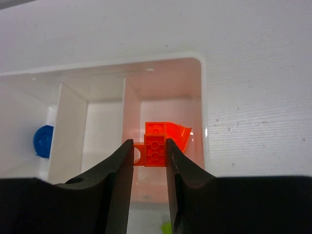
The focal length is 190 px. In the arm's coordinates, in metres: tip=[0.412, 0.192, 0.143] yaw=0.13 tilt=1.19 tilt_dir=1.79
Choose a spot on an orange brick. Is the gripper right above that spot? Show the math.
Orange brick: pixel (155, 151)
Spot straight below the gripper: (150, 143)
Offset right in the image ≈ 0.005 m
Offset up in the image ≈ -0.007 m
Image right, in the arm's axes = (cos(yaw), sin(yaw)) = (cos(0.13), sin(0.13)) = (0.992, 0.130)
Image up, in the arm's axes = (-sin(yaw), cos(yaw)) = (-0.130, 0.992)
Move = offset right × image right + offset up × image up = 0.005 × (0.992, 0.130) + (-0.007) × (-0.130, 0.992) = (0.006, -0.006) m
Target = tip + move = (0.412, 0.192) + (0.006, -0.006) = (0.418, 0.186) m
Length of the move = √(0.006² + (-0.006)²) = 0.008 m
Lined up (within 0.02 m)? 0.008 < 0.02, so yes
